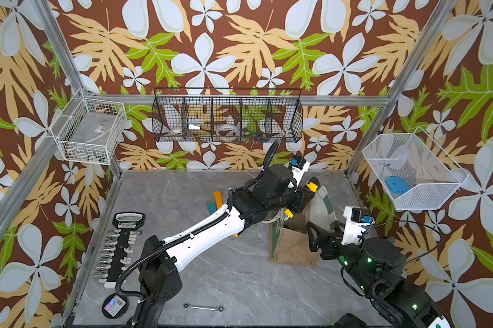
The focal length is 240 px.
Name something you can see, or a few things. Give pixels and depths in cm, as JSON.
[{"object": "white mesh basket", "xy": [415, 173], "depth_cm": 83.3}, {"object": "black wire basket", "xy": [247, 114], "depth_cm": 97.9}, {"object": "socket set rail", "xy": [124, 224], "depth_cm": 101.3}, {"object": "blue object in basket", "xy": [397, 185], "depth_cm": 81.8}]
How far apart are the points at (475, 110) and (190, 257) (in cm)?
82.0
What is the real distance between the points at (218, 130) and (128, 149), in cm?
46.7
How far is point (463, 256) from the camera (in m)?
0.656
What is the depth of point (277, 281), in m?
0.887
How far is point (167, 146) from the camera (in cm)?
115.4
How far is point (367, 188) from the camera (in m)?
1.122
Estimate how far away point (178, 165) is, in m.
1.249
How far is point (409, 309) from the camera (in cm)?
44.1
